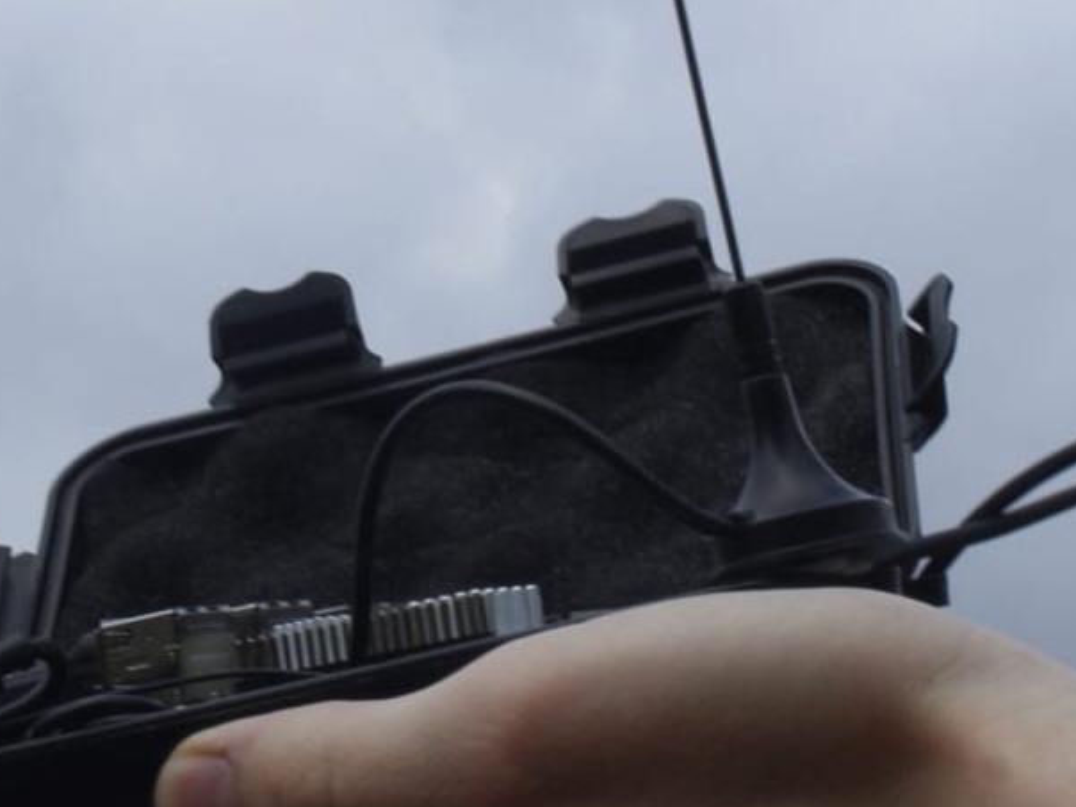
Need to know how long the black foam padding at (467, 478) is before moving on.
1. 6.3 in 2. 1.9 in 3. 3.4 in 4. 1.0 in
1
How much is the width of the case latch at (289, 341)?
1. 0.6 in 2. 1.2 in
2
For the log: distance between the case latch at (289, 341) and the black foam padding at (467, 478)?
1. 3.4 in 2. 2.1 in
2
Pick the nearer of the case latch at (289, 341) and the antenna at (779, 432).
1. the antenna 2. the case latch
1
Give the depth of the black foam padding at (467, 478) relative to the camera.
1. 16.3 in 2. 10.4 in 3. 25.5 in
3
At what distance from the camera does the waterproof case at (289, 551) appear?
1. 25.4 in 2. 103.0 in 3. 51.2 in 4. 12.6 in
1
